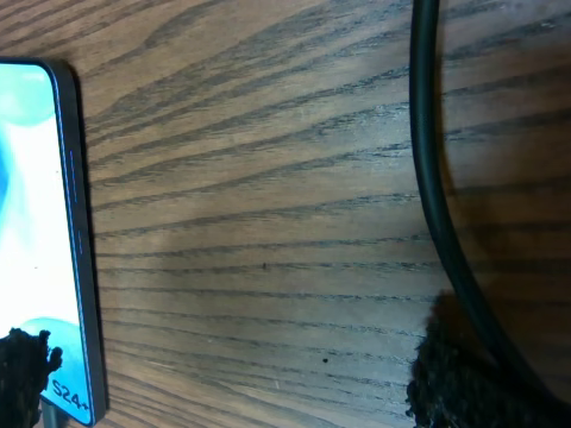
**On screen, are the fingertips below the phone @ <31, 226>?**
Yes

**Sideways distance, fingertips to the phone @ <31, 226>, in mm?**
Left: 81mm

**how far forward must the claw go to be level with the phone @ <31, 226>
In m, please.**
About 0.064m

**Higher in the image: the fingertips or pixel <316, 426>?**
The fingertips

